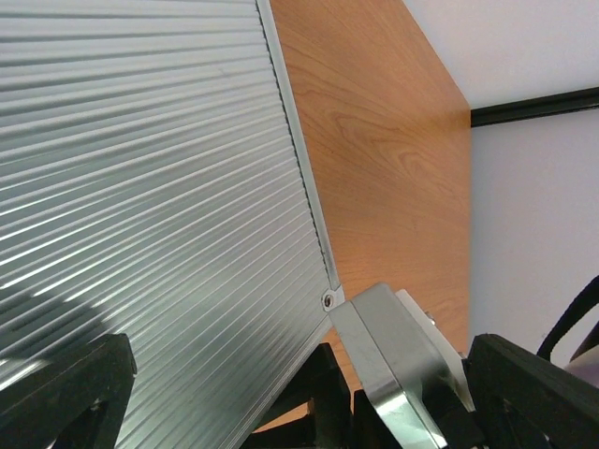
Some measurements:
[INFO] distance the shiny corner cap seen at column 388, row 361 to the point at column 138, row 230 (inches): 3.2
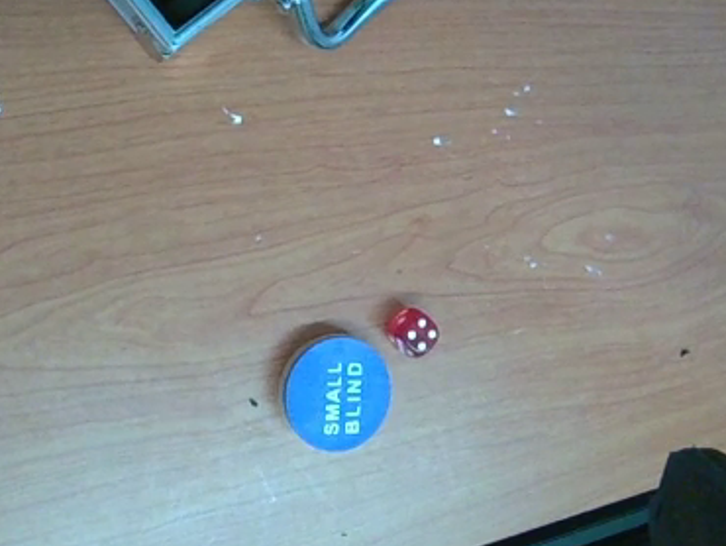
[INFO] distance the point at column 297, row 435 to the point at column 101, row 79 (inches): 6.5
